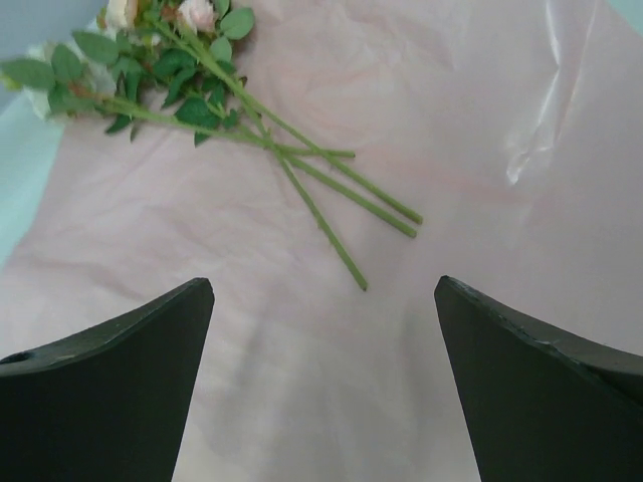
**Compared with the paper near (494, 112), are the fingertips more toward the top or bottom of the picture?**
bottom

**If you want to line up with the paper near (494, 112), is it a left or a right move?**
right

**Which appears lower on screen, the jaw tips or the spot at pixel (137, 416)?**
the spot at pixel (137, 416)

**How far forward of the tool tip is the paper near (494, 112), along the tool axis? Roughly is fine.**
18cm

